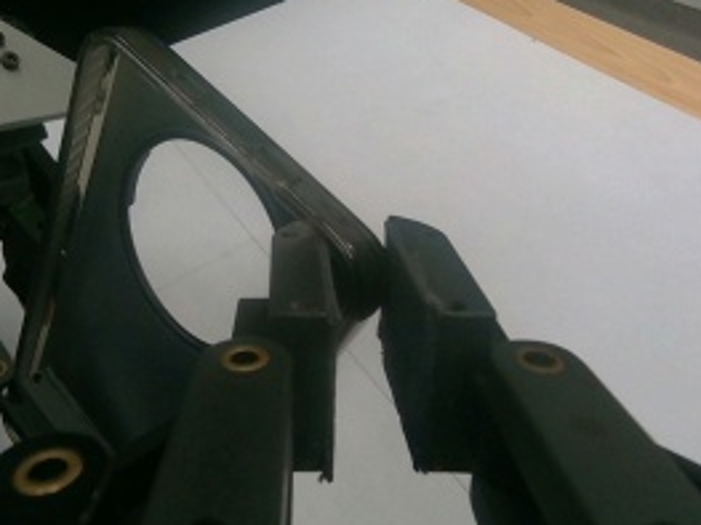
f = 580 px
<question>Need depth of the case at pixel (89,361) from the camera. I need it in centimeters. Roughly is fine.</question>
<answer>16</answer>
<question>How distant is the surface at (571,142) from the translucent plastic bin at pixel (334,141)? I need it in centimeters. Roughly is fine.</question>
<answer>Not in this picture</answer>
